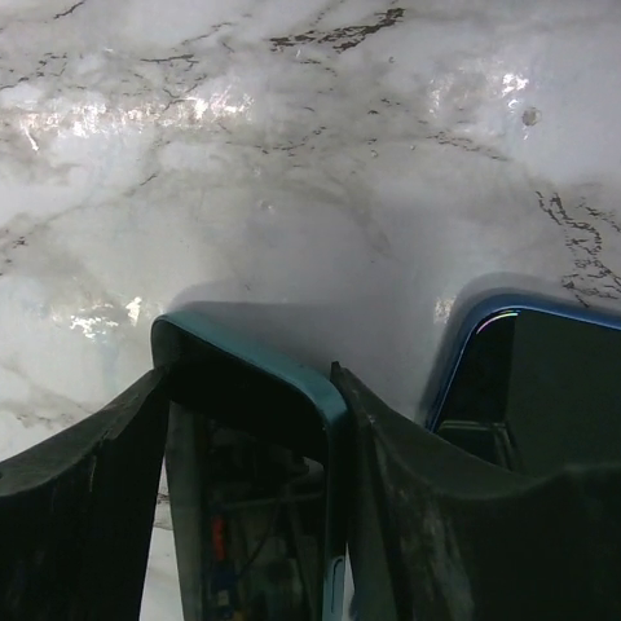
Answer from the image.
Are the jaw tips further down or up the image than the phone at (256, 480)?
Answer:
Up.
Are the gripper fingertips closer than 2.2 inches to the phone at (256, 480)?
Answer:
Yes.
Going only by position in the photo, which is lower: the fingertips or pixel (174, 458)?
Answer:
Pixel (174, 458).
